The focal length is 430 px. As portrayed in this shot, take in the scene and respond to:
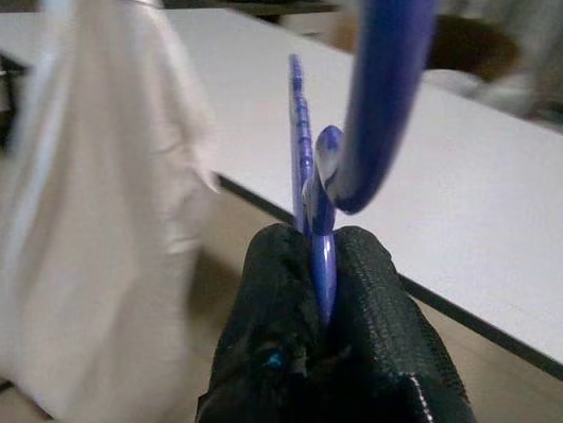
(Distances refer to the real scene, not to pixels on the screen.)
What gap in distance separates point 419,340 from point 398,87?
3.6cm

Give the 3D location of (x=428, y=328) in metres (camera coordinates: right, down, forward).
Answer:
(0.022, 0.018, 0.064)

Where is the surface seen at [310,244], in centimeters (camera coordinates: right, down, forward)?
(0.5, 0.6, 7.9)

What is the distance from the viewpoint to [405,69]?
62mm

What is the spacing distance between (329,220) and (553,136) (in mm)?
933

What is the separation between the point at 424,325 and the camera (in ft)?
0.212

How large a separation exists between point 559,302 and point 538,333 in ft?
0.187

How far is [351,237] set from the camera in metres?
0.079

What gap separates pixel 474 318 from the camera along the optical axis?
322 millimetres

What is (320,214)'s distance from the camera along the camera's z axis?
7.7 centimetres

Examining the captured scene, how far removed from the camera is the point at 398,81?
2.44 inches

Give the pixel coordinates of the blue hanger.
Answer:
(312, 176)

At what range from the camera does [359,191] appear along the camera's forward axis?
6.1cm

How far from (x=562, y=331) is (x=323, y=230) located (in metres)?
0.342

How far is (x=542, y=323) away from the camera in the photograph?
334 millimetres
